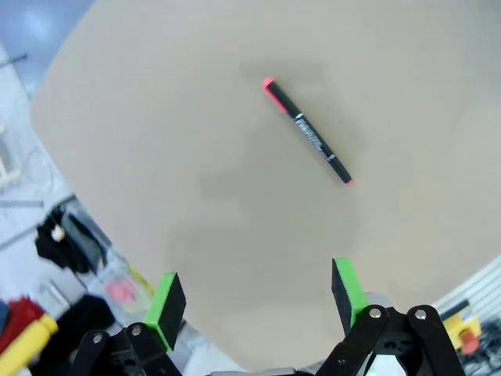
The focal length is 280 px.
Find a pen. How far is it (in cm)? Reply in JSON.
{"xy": [308, 131], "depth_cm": 27.0}
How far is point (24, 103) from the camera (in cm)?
140.2
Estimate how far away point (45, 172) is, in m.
1.527
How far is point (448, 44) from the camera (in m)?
0.219
